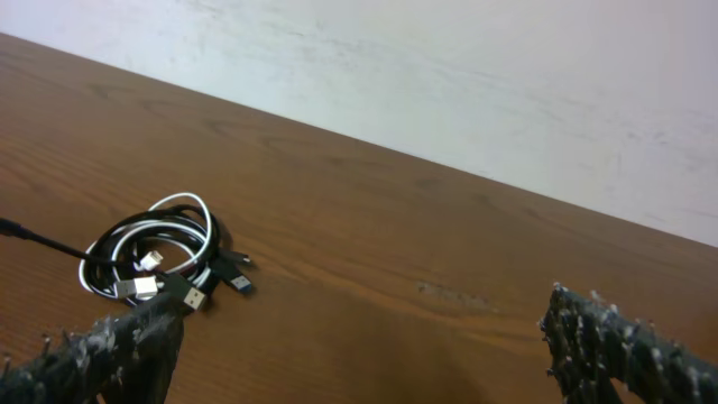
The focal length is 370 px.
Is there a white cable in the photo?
Yes, there is a white cable on the wooden surface.
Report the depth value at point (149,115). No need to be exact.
522 millimeters
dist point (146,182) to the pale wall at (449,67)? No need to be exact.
426 millimeters
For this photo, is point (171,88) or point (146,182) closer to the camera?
Point (146,182)
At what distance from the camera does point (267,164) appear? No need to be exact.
480 millimeters
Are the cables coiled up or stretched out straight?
Mostly coiled up.
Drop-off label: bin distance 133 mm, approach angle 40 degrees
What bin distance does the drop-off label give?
133 mm
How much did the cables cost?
The photo can't show that.
